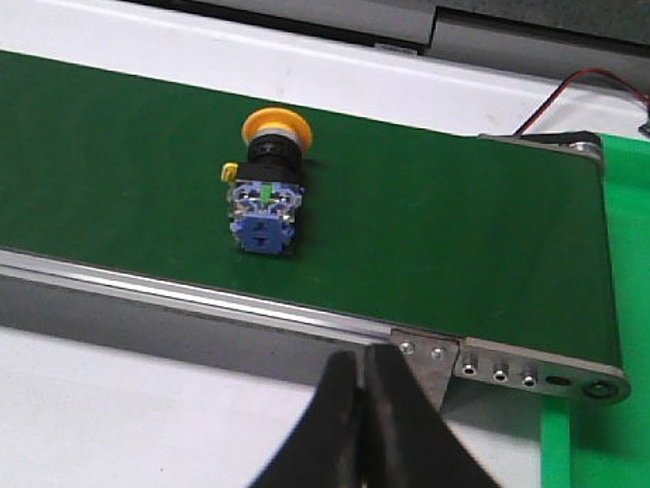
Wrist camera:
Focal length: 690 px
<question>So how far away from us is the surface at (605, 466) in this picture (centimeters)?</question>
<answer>35.7</answer>
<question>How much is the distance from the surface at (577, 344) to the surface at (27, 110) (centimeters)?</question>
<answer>32.4</answer>
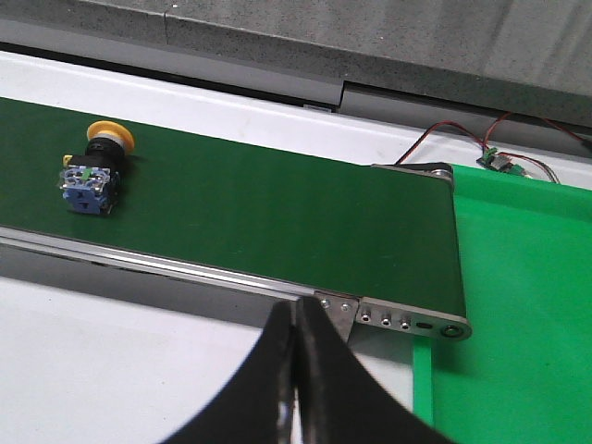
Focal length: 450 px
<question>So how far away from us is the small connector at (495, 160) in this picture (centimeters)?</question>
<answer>55.0</answer>
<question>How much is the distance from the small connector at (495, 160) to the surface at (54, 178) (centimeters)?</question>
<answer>47.3</answer>
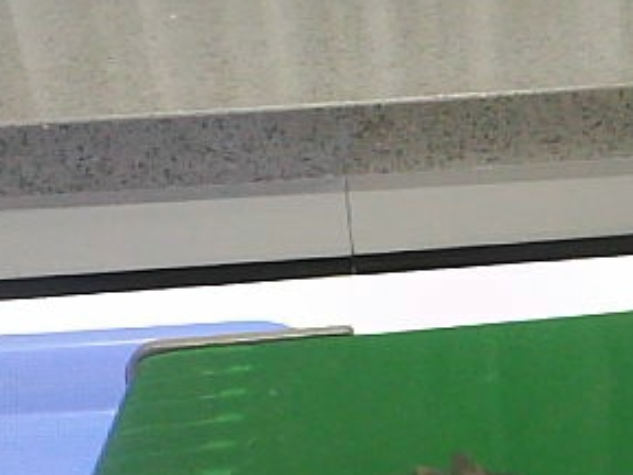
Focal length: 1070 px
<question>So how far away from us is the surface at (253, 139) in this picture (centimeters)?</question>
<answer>55.2</answer>
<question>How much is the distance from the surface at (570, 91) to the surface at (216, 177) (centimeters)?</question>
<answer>18.4</answer>
